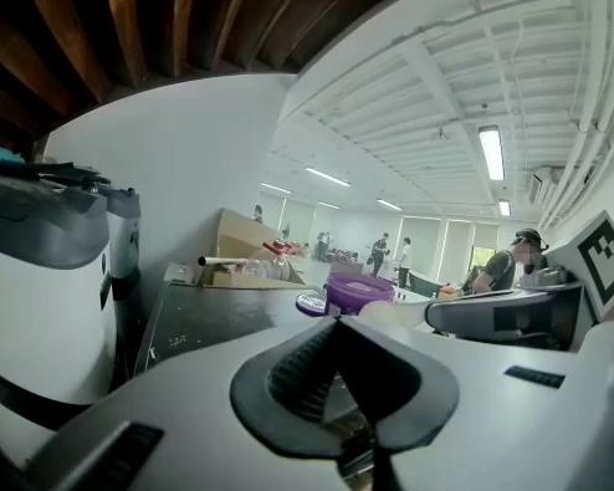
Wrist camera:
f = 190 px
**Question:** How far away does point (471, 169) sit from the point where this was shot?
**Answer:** 221.3 cm

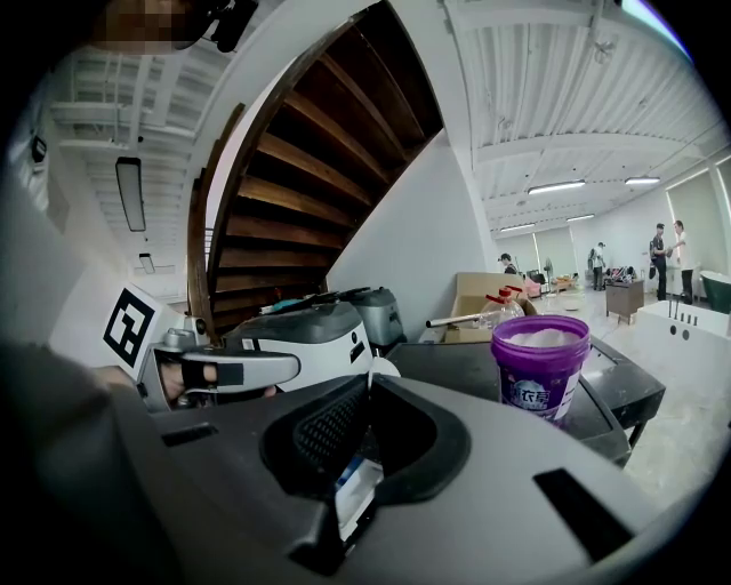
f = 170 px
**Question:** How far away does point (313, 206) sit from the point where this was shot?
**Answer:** 126.9 cm

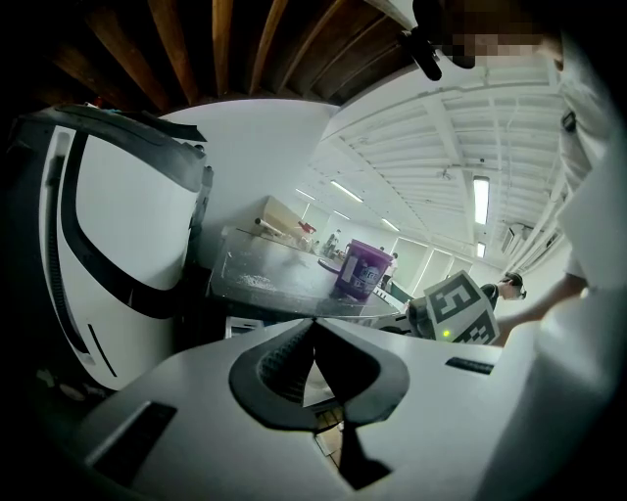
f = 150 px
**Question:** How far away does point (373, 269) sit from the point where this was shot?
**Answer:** 44.0 cm

